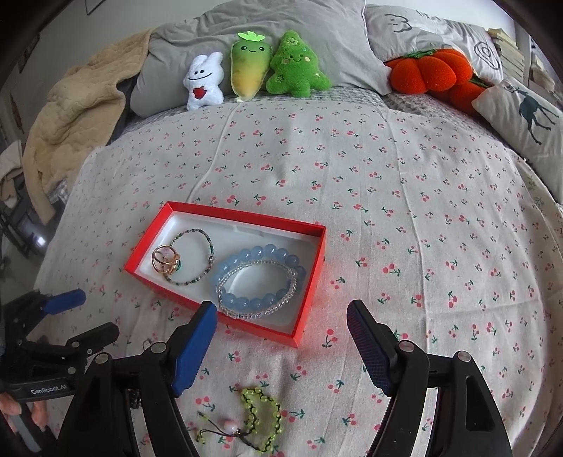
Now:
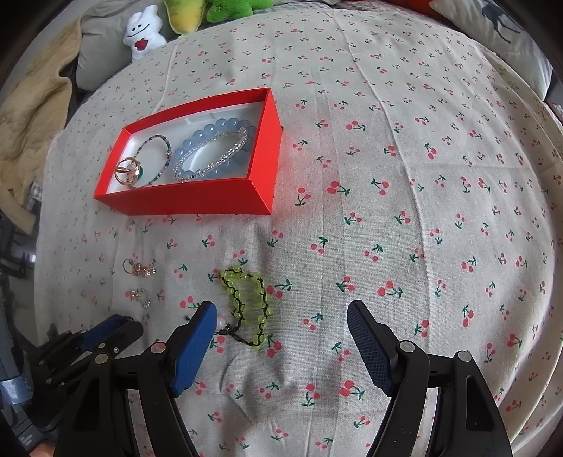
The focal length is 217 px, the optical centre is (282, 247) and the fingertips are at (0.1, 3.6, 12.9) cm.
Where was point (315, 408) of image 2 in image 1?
out of view
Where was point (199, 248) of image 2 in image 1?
[224, 359]
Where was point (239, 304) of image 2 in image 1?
[254, 418]
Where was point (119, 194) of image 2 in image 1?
[152, 282]
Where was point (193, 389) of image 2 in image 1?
out of view
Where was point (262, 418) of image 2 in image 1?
out of view
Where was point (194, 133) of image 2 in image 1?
[241, 250]
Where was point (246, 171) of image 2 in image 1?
[291, 326]
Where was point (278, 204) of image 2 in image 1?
[307, 340]
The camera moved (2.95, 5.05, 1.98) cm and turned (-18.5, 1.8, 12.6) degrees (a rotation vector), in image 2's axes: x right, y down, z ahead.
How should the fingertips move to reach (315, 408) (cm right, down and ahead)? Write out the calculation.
Same point in image 1: out of view, so can't triangulate
Estimated depth ~ 11.9 cm
Right of the camera ~ 2.2 cm
Down from the camera ~ 11.2 cm
From the fingertips = (right, down, depth) - fingertips = (2.2, 11.2, 11.9) - (0.1, 3.6, 12.9) = (2.1, 7.6, -1.0) cm
Between the fingers? no
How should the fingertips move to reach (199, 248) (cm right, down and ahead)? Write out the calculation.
Same point in image 1: (224, 359)
Lens distortion: too large to triangulate
Estimated depth ~ 17.4 cm
Right of the camera ~ -7.0 cm
Down from the camera ~ 0.0 cm
From the fingertips = (right, down, depth) - fingertips = (-7.0, 0.0, 17.4) - (0.1, 3.6, 12.9) = (-7.1, -3.6, 4.5) cm
Between the fingers? no
